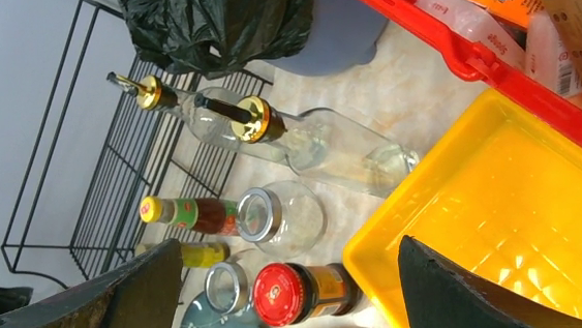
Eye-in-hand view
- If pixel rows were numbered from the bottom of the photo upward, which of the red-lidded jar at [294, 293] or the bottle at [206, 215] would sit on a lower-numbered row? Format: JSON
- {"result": "the red-lidded jar"}
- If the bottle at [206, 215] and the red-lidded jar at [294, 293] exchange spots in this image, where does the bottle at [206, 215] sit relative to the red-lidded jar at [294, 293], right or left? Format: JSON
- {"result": "right"}
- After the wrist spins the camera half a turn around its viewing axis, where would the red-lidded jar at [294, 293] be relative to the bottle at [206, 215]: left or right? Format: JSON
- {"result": "left"}
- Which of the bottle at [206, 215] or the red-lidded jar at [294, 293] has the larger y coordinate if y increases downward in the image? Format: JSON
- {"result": "the red-lidded jar"}
